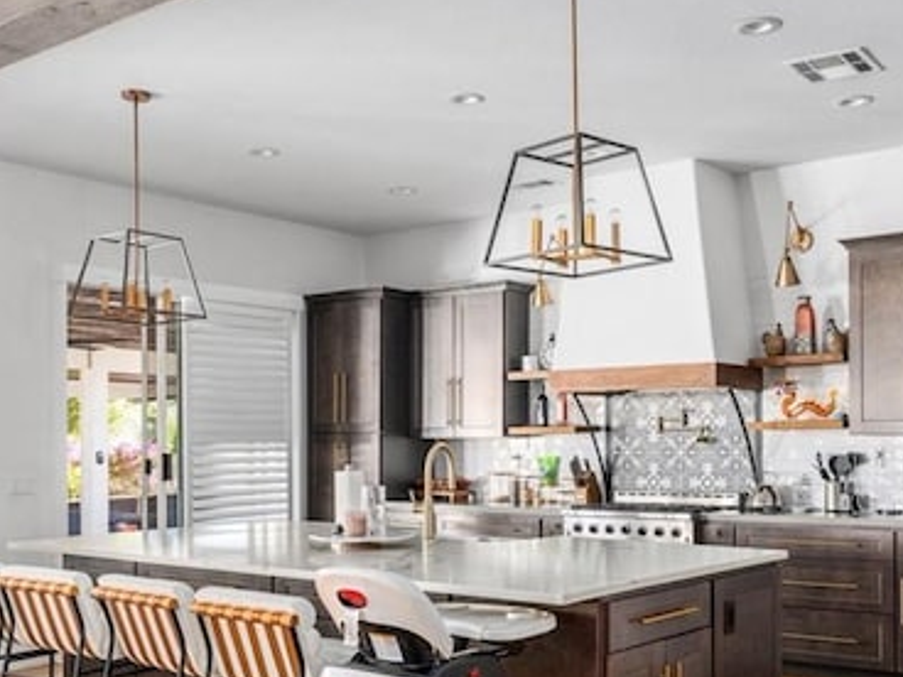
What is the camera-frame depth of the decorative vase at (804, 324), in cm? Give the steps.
Opposite edges: (804, 295), (804, 354)
Physical size across the line of sight ≈ 33.5 cm
Size in the image = 354 − 295 = 59 px
Focal length ≈ 1130 px
Depth = focal length × physical size ÷ size in the image = 1130 × 33.5 ÷ 59 = 641.6 cm
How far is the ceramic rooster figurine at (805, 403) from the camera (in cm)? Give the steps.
Opposite edges: (778, 401), (839, 403)
Physical size across the line of sight ≈ 34.5 cm
Size in the image = √((839 − 778)² + (403 − 401)²) = 61 px
Depth = focal length × physical size ÷ size in the image = 1130 × 34.5 ÷ 61 = 639.1 cm
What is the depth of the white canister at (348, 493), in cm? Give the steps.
Opposite edges: (346, 463), (347, 530)
Physical size across the line of sight ≈ 26.7 cm
Size in the image = √((347 − 346)² + (530 − 463)²) = 67 px
Depth = focal length × physical size ÷ size in the image = 1130 × 26.7 ÷ 67 = 450.3 cm
